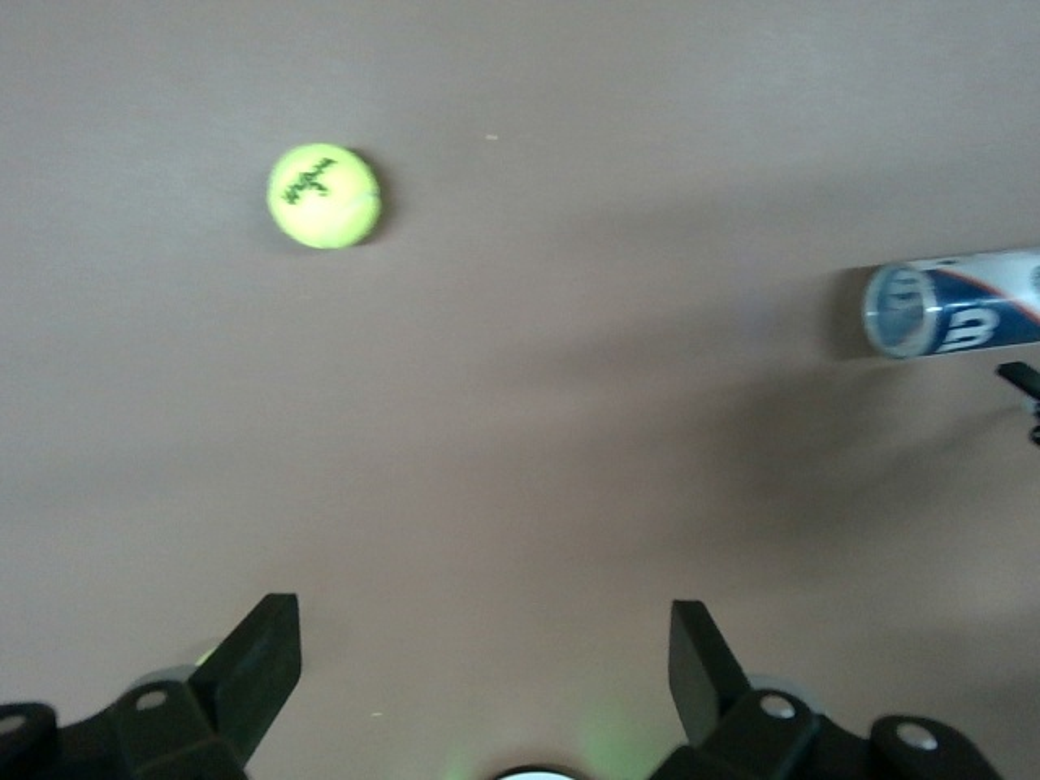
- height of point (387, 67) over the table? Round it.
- 0.00 metres
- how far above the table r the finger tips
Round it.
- 0.35 metres
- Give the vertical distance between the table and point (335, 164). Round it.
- 0.05 metres
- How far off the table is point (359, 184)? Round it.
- 0.05 metres
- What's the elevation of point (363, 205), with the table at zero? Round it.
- 0.05 metres
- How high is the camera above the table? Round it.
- 0.49 metres
